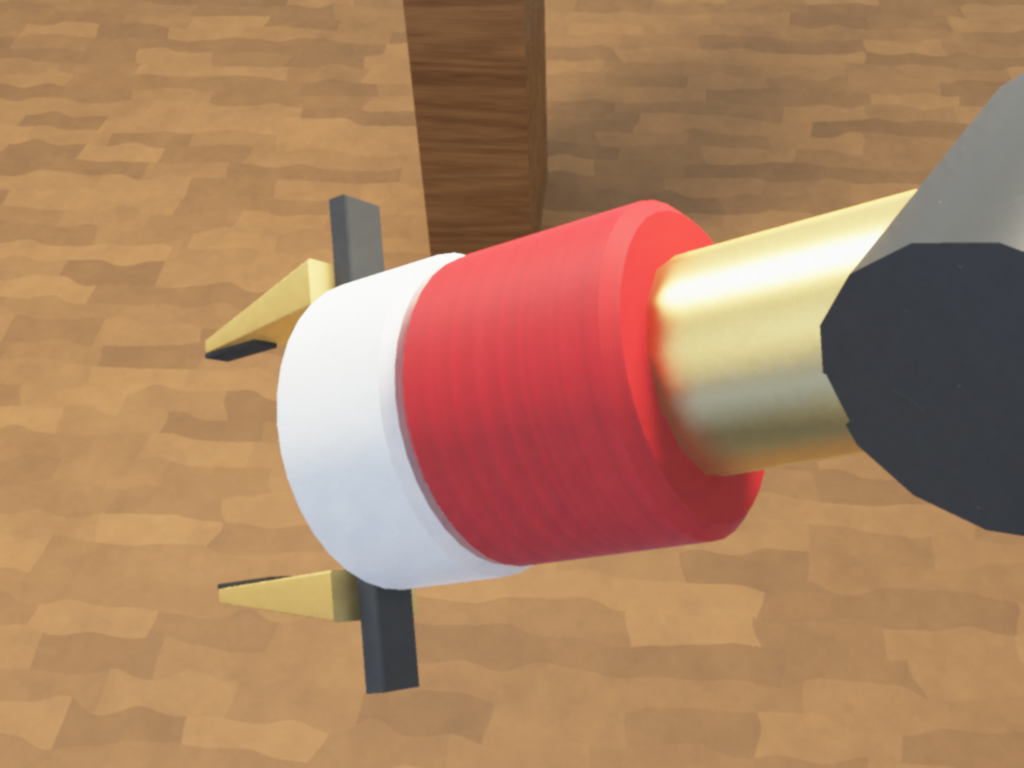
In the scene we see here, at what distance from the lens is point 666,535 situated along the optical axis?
0.241m

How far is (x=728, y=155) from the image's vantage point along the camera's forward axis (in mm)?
2238

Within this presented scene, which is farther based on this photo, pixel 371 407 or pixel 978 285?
pixel 371 407

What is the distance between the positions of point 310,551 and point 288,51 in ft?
4.239

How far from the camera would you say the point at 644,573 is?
1.609 meters

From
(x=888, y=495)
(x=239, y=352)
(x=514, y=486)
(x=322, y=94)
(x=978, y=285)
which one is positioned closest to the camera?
(x=978, y=285)

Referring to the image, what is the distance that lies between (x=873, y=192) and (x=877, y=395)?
6.717ft

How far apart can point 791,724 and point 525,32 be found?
967 millimetres

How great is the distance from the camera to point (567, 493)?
23.7cm

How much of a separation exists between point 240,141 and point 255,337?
6.895ft

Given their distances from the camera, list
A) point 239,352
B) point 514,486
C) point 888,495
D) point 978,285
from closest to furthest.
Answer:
point 978,285 → point 514,486 → point 239,352 → point 888,495

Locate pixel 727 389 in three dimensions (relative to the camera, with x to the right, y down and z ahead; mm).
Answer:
(40, 1, 225)

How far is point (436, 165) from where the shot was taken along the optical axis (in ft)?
6.026

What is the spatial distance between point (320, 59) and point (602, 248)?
7.896 feet

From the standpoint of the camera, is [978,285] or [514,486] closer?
[978,285]

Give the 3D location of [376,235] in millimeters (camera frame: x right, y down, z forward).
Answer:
(-35, -38, 312)

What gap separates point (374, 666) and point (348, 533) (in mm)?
39

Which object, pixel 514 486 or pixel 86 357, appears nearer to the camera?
pixel 514 486

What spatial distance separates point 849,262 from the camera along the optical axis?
214 millimetres

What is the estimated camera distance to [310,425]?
262 millimetres

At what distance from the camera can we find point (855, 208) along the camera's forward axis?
0.228 m

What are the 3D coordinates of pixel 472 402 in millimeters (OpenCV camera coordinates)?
(-8, 4, 240)

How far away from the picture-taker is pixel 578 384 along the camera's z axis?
0.227 m
